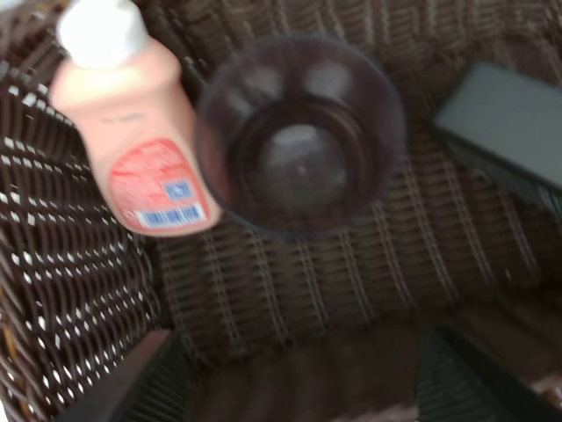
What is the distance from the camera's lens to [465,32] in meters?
0.256

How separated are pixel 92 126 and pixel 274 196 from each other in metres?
0.100

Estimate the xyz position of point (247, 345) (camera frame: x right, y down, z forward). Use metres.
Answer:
(-0.016, 0.068, 0.269)

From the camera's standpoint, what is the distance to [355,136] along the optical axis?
25.8 cm

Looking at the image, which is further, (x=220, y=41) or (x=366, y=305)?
(x=366, y=305)

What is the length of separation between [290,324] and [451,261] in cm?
8.5

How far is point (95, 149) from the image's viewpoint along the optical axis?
210 millimetres

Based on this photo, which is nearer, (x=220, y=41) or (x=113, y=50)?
(x=113, y=50)

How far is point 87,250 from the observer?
23.9cm

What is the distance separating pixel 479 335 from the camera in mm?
223

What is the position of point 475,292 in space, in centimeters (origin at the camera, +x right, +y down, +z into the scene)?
(9.4, 4.0, 25.8)

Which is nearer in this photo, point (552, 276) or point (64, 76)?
point (64, 76)

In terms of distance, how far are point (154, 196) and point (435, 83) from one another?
5.77 inches

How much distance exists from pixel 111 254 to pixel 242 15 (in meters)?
0.124

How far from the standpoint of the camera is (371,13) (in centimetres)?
23.2

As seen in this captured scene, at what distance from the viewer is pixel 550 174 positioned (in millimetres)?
191

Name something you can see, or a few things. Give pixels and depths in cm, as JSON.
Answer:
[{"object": "translucent purplish cup", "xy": [302, 131], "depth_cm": 26.8}]

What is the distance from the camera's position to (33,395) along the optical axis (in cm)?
19.5
